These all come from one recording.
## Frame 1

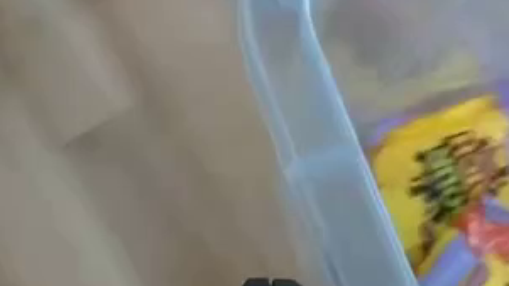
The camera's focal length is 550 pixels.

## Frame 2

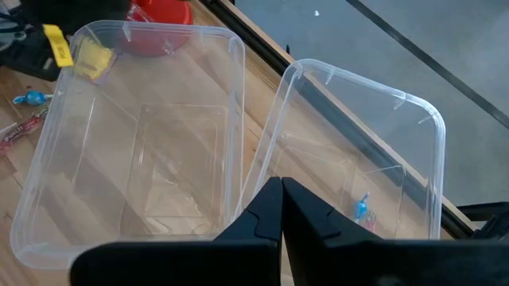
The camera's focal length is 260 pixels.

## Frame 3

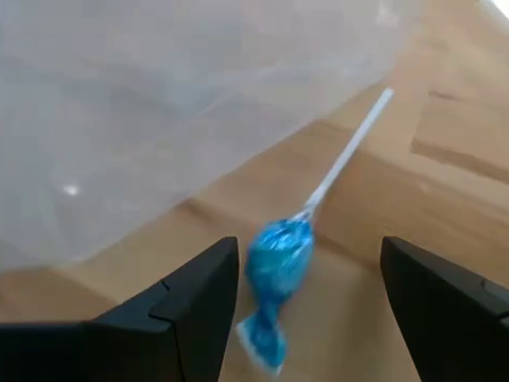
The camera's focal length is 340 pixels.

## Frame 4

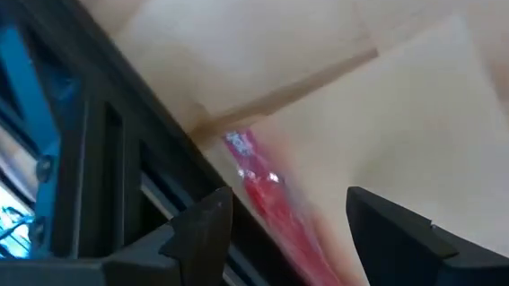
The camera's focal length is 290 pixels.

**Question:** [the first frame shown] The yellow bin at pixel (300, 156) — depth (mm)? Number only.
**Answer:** 243

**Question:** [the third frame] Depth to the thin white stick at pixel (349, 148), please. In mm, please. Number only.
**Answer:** 123

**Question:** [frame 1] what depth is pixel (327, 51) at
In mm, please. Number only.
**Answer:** 259

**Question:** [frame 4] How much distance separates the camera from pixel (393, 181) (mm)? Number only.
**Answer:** 110

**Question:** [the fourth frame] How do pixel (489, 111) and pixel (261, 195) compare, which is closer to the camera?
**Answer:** pixel (489, 111)

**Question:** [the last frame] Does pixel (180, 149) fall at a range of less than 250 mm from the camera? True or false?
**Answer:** True.

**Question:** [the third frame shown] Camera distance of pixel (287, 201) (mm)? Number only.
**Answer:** 123

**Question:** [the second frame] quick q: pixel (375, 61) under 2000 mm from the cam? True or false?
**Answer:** True.

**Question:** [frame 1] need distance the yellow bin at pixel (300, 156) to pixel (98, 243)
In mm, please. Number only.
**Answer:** 94

